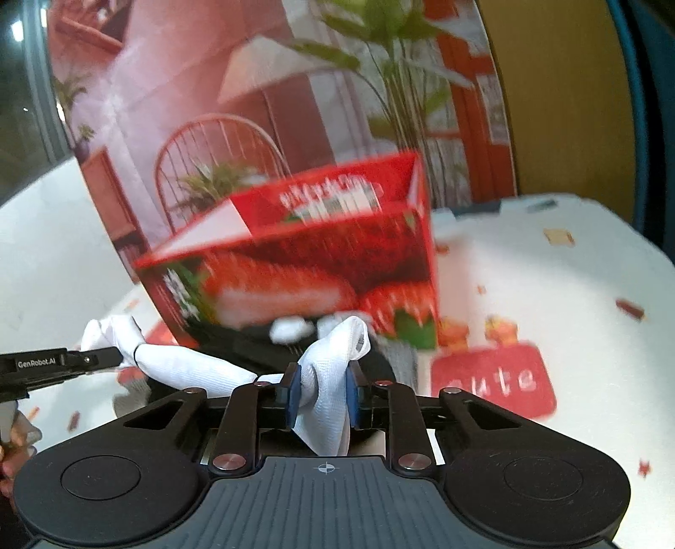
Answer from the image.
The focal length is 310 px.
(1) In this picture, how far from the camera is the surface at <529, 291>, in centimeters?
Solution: 27.6 centimeters.
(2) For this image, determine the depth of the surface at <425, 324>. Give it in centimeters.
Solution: 24.3 centimeters.
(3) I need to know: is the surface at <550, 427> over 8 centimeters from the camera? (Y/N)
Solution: Y.
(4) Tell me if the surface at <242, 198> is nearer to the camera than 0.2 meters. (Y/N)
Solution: N.
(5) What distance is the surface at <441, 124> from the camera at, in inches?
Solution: 21.9 inches.
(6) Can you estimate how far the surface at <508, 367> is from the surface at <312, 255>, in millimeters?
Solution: 179 millimeters.
